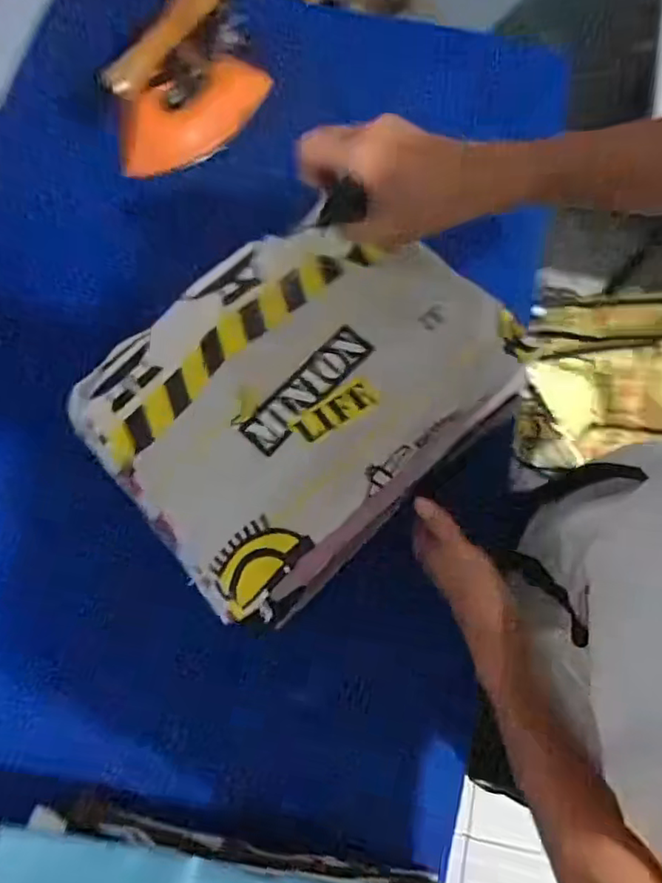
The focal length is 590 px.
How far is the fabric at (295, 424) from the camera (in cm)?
50.6
